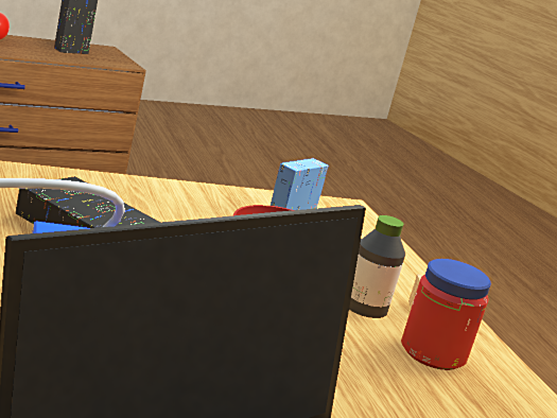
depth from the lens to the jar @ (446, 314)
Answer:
From where the picture was taken, the jar @ (446, 314) is about 99.3 centimeters away.
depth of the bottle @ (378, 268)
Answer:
From where the picture was taken, the bottle @ (378, 268) is about 107.7 centimeters away.
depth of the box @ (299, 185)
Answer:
From where the picture was taken, the box @ (299, 185) is about 129.1 centimeters away.
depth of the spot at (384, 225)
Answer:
From where the picture was taken, the spot at (384, 225) is about 107.4 centimeters away.
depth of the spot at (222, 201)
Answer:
From where the picture was taken, the spot at (222, 201) is about 133.6 centimeters away.
